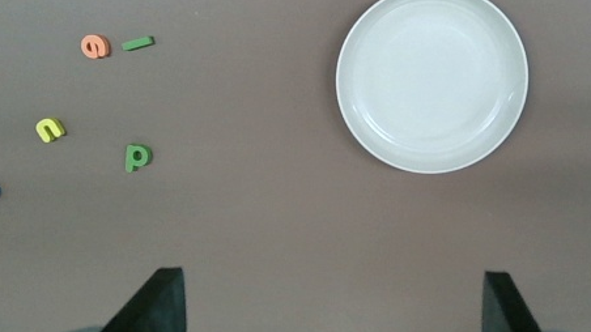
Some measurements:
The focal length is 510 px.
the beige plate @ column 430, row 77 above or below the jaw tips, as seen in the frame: above
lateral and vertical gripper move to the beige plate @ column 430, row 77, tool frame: 77 millimeters to the right / 38 millimeters up
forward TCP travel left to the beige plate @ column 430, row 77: 383 millimeters
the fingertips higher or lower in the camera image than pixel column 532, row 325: higher
